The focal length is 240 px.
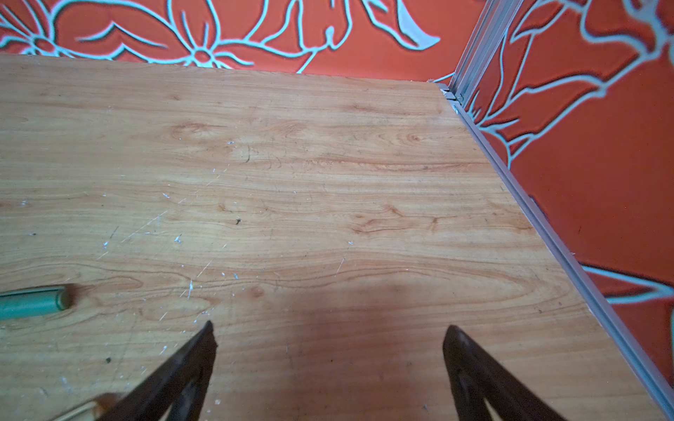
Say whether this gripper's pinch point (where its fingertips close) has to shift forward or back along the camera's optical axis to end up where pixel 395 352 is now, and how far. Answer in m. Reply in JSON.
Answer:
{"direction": "forward", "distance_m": 0.063}

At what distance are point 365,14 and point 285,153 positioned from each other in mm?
268

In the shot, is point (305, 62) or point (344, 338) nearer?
point (344, 338)

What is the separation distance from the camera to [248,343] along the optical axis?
5.99 inches

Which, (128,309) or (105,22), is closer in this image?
(128,309)

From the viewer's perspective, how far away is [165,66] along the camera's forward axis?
36.0 cm

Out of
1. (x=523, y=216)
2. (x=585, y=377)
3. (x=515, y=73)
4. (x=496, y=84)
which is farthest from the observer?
(x=496, y=84)

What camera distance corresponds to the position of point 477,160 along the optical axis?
0.29m

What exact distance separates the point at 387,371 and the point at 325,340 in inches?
1.69

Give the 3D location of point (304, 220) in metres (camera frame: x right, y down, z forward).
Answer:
(-0.023, 0.014, 0.214)

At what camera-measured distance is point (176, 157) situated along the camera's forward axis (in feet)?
0.81

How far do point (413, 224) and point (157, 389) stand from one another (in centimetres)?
20.5

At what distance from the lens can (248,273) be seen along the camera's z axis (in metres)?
0.18

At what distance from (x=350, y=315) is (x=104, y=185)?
0.802 ft

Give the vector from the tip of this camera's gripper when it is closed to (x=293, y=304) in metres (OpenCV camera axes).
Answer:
(-0.025, 0.017, 0.075)

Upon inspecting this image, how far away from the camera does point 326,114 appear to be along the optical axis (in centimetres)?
32.2

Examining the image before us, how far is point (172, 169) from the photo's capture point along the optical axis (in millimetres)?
236

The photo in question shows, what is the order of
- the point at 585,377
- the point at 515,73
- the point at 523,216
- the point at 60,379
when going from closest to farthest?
1. the point at 60,379
2. the point at 585,377
3. the point at 523,216
4. the point at 515,73

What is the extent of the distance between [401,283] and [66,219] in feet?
0.91

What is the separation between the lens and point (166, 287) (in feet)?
0.55

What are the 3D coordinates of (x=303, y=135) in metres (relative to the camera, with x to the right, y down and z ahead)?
(-0.031, -0.078, 0.289)

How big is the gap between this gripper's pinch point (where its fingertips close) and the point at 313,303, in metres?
0.08

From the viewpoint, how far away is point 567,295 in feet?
0.64

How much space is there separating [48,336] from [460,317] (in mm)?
271

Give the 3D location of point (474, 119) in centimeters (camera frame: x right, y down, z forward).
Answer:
(26.8, -14.6, 43.7)

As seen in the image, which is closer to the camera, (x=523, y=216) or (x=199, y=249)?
(x=199, y=249)

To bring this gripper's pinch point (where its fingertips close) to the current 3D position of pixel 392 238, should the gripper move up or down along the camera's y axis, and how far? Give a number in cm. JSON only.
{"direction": "up", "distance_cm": 2.2}
